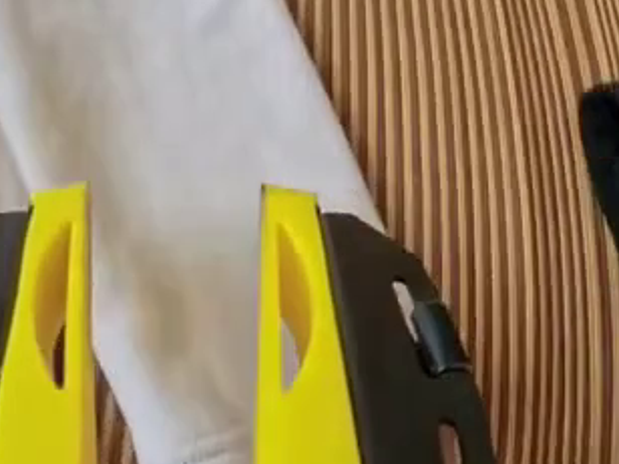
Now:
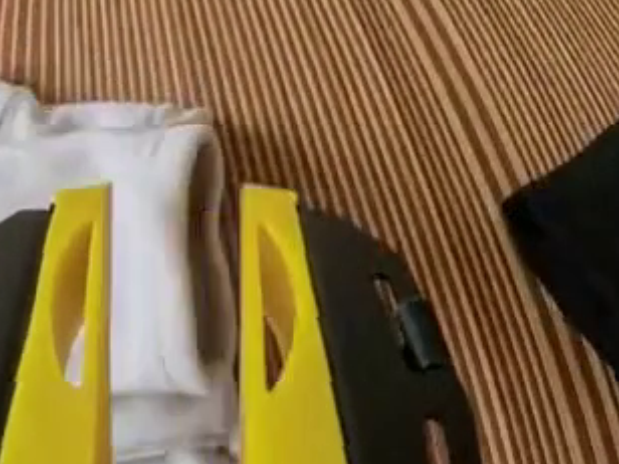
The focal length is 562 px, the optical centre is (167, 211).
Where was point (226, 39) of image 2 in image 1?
out of view
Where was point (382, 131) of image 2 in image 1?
out of view
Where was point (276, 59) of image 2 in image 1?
out of view
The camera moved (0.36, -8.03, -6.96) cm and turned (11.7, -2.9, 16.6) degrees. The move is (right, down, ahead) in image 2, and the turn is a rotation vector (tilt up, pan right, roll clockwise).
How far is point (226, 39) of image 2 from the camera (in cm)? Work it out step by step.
In image 1: out of view, so can't triangulate
Estimated depth ≈ 44.9 cm
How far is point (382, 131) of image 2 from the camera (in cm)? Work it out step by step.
In image 1: out of view, so can't triangulate
Estimated depth ≈ 38.8 cm
